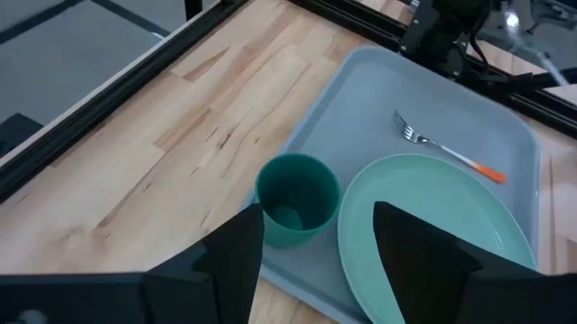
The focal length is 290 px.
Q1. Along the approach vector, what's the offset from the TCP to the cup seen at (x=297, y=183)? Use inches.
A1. ~7.6 inches

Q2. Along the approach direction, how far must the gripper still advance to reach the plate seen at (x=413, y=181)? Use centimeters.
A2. ~27.4 centimeters

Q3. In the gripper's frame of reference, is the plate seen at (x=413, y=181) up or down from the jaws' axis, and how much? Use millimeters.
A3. Down by 103 millimeters

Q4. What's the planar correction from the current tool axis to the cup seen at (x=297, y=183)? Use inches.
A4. Left by 0.1 inches, then down by 2.8 inches

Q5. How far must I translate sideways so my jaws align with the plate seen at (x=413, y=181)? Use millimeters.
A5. Right by 157 millimeters

